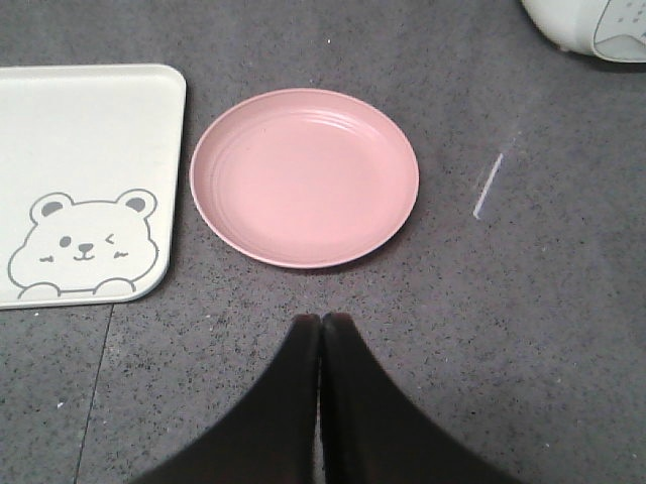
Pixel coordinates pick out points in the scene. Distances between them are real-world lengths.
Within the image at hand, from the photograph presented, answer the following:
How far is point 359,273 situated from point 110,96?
0.31 metres

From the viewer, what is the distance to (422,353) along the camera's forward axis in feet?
1.24

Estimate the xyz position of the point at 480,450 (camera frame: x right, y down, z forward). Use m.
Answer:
(0.107, 0.152, 0.343)

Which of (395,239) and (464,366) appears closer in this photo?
(464,366)

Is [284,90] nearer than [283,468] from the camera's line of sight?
No

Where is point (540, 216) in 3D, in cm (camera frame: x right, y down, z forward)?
(19.4, -1.0, 45.2)

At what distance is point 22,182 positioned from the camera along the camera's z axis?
0.45 meters

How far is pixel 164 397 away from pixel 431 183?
0.29 metres

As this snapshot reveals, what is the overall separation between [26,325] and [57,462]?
0.11m

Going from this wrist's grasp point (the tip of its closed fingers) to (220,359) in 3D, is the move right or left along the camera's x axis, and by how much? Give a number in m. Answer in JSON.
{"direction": "left", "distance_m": 0.076}

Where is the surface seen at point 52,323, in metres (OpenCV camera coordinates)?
(-0.205, 0.073, 0.382)

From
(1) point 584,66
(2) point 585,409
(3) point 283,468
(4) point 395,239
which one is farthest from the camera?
(1) point 584,66

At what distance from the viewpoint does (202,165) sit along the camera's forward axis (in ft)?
1.45

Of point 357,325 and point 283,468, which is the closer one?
point 283,468

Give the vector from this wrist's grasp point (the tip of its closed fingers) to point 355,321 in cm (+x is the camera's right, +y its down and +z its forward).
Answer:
(2.5, 4.3, 26.9)

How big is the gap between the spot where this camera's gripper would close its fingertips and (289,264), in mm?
266

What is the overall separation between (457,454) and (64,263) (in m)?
0.41

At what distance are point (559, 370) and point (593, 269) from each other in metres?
0.10

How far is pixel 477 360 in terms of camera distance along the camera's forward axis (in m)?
0.38

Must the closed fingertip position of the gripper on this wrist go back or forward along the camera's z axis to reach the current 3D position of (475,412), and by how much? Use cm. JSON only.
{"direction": "forward", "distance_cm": 23.6}

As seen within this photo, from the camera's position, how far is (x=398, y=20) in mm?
606

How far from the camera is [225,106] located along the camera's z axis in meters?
0.51

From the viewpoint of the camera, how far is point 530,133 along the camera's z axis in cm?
50.7

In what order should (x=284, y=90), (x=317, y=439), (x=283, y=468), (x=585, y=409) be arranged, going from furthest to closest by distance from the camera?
(x=284, y=90), (x=585, y=409), (x=317, y=439), (x=283, y=468)

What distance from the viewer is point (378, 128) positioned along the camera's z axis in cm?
47.4

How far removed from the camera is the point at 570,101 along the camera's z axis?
53.5 cm

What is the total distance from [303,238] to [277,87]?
0.19 metres
